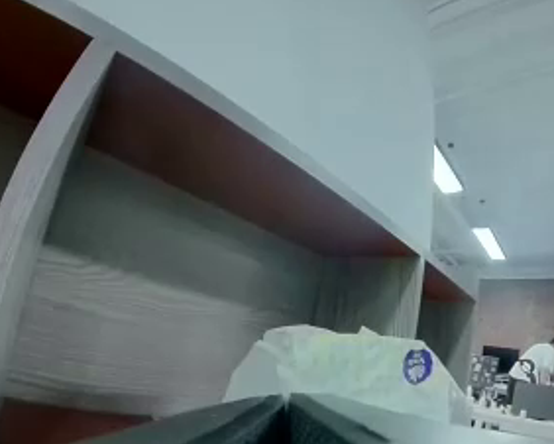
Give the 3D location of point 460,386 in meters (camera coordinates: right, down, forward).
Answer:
(0.300, 0.267, 0.394)

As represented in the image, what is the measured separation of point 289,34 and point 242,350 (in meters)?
0.440

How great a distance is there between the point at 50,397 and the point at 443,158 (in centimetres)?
231.8

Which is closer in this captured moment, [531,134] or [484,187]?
[531,134]

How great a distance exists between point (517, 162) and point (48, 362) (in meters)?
3.232

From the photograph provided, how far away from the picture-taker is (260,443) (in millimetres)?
83

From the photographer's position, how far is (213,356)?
0.270 meters

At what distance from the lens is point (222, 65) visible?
1.080ft

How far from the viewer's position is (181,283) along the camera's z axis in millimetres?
260

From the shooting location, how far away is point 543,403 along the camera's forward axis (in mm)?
1420

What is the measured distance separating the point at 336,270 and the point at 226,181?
0.645ft

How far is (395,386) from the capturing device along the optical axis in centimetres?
13.0

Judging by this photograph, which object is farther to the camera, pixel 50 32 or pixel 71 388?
pixel 71 388

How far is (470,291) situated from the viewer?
0.408 metres

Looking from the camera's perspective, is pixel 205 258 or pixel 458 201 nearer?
pixel 205 258

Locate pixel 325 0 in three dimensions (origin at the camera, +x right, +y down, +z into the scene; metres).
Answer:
(0.087, -0.420, 0.489)

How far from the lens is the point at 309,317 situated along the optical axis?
0.357 m

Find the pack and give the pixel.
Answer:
(336,362)
